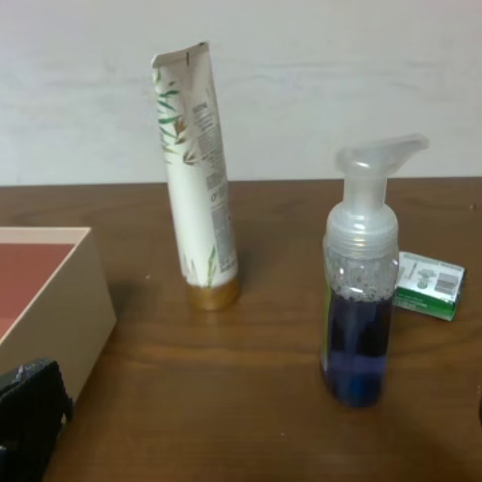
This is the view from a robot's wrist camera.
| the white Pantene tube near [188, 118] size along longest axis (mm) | 205 |
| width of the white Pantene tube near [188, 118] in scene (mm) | 46 |
